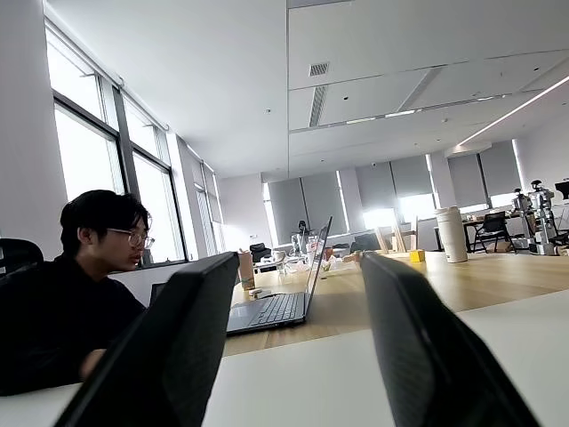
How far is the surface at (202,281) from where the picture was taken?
about 6.9 cm
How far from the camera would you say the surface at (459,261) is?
about 89.4 cm
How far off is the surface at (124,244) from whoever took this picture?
about 77.2 cm
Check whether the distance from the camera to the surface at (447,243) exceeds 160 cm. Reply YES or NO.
NO
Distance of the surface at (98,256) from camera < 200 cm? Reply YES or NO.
YES
